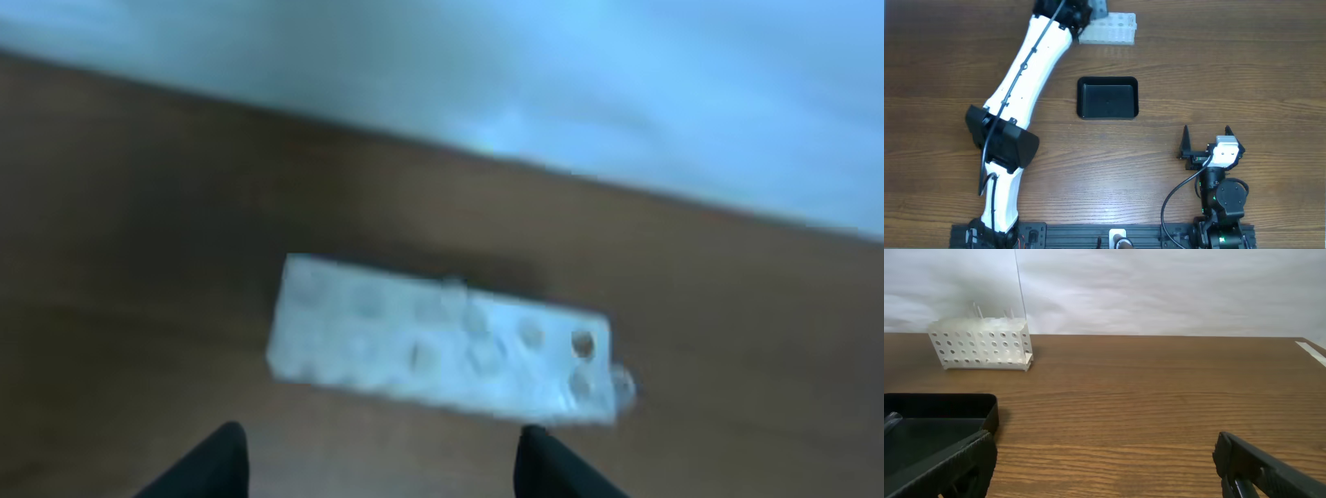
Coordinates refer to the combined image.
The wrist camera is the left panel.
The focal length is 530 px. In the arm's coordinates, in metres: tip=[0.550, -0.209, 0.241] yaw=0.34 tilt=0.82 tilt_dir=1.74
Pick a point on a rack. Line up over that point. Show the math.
Rack: pixel (437, 354)
Going straight down, the gripper lands at: (308, 448)
Offset right in the image: about 0.058 m
Offset up in the image: about 0.047 m
Image right, in the arm's axes = (cos(yaw), sin(yaw)) = (cos(0.34), sin(0.34)) = (0.943, 0.333)
Image up, in the arm's axes = (-sin(yaw), cos(yaw)) = (-0.333, 0.943)
Move = offset right * image right + offset up * image up = 0.058 * (0.943, 0.333) + 0.047 * (-0.333, 0.943) = (0.039, 0.064) m
Target = tip + move = (0.550, -0.209) + (0.039, 0.064) = (0.589, -0.145) m
Distance to move = sqrt(0.039^2 + 0.064^2) = 0.075 m
Lined up to begin with (within 0.02 m)? 0.075 >= 0.02, so no
